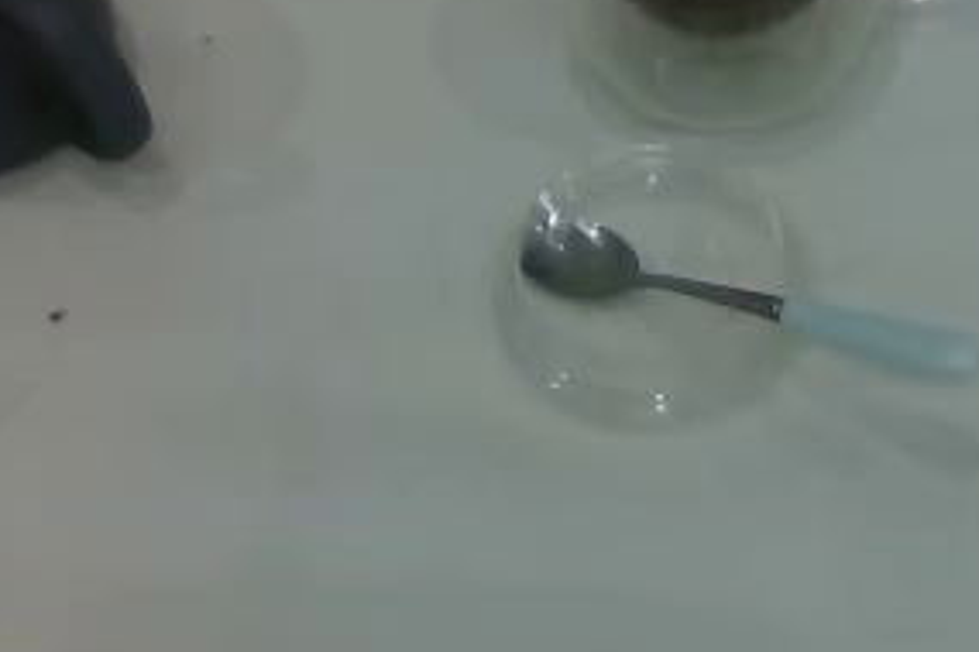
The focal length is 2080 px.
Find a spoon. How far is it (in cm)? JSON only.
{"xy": [571, 255], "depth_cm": 58.0}
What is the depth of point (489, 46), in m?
0.62
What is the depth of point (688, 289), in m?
0.58
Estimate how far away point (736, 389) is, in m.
0.56
